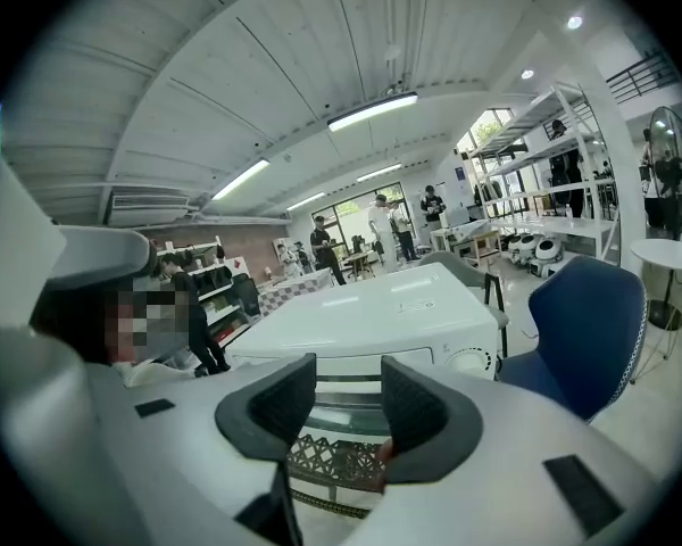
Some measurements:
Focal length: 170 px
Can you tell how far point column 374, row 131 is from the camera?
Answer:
That's 2.7 m.
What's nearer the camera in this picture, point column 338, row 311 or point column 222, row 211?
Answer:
Point column 338, row 311 is closer.
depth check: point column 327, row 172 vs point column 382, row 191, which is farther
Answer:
Point column 382, row 191, by depth.
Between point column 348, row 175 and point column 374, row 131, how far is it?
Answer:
About 1.5 m apart.
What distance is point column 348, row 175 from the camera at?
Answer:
4.1 m from the camera.
